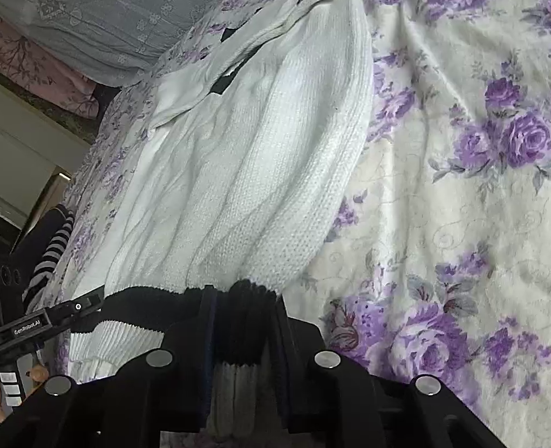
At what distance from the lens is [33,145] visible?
59.28 inches

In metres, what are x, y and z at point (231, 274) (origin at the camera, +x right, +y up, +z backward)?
(-0.019, -0.021, -0.140)

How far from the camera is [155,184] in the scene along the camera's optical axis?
31.1 cm

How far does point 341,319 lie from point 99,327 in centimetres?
17.9

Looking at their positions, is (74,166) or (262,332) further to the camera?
(74,166)

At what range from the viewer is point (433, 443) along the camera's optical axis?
52 millimetres

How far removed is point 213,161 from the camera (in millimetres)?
223

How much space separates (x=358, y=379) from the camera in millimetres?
73

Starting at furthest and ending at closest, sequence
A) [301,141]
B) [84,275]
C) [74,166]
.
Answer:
[74,166]
[84,275]
[301,141]

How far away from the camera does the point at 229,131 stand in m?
0.234

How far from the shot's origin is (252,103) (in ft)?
0.764

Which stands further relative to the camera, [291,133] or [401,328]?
[291,133]

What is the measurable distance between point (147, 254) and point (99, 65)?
49.71 inches

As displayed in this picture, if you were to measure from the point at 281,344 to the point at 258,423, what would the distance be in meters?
0.040

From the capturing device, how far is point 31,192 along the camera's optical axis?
1.499m

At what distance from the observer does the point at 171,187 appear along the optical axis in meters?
0.272

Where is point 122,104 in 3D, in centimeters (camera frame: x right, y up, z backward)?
(-58.0, 45.9, -112.2)

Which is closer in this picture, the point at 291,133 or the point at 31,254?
the point at 291,133

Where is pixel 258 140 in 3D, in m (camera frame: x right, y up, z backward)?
(-0.008, 0.044, -0.170)

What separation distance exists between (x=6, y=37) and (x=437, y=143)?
1997 millimetres

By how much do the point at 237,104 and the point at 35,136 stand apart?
74.51 inches

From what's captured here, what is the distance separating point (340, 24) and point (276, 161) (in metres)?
0.127

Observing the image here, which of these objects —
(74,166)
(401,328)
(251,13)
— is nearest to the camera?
(401,328)
